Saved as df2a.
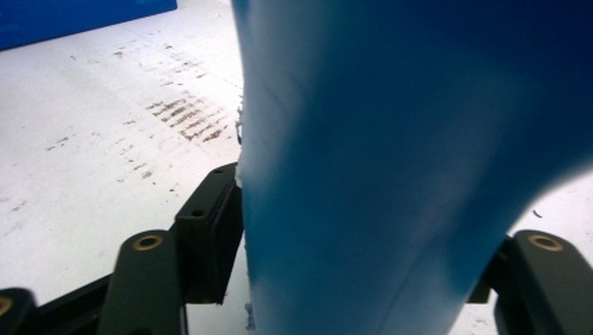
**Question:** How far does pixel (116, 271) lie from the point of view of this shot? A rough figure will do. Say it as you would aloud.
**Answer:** Fifty-eight millimetres.

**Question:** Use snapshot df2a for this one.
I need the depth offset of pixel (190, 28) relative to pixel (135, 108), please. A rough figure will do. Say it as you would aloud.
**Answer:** One hundred thirty-one millimetres.

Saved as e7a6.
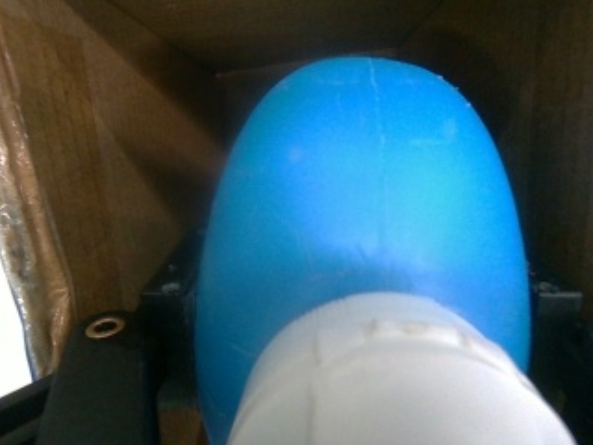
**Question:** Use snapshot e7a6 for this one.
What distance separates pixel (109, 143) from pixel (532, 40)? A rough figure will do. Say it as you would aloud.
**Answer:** Ninety-seven millimetres.

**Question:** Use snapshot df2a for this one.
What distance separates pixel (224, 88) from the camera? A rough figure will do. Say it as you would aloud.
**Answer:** Two hundred seventy-five millimetres.

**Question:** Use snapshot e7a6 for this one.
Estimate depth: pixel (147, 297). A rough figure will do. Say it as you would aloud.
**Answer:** Seventy-eight millimetres.

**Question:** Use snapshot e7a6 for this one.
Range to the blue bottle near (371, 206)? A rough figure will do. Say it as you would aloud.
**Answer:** Sixty-seven millimetres.

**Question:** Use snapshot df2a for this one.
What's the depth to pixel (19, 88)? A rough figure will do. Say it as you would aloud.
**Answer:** Two hundred fifty-eight millimetres.

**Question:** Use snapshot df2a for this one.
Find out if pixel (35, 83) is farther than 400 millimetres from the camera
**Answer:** Nope.

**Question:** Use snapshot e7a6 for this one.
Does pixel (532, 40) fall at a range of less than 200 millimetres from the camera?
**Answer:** Yep.

